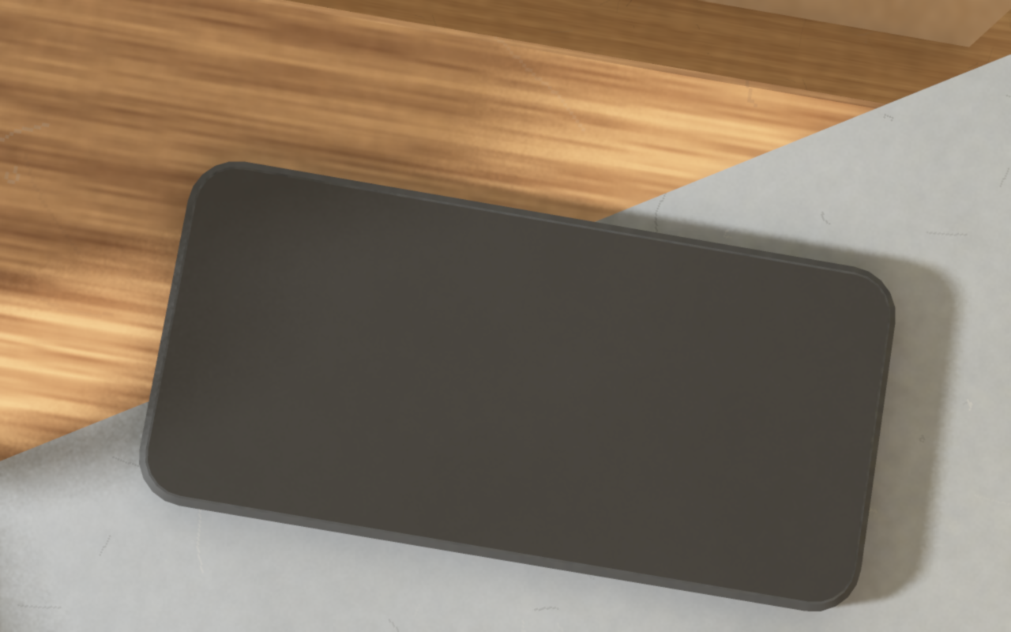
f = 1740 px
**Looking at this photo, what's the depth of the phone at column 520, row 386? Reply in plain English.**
Roughly 35.4 cm.

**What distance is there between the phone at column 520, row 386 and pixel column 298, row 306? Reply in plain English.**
Close to 4.8 cm.

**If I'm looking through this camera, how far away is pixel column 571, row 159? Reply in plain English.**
Roughly 37.0 cm.

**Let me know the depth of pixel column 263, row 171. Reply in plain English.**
35.8 cm.

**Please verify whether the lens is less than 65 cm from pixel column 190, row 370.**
yep

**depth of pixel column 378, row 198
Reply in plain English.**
It's about 35.8 cm away.

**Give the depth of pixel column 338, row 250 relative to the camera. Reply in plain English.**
Approximately 35.6 cm.

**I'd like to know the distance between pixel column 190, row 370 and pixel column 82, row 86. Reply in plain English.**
Looks like 6.7 cm.

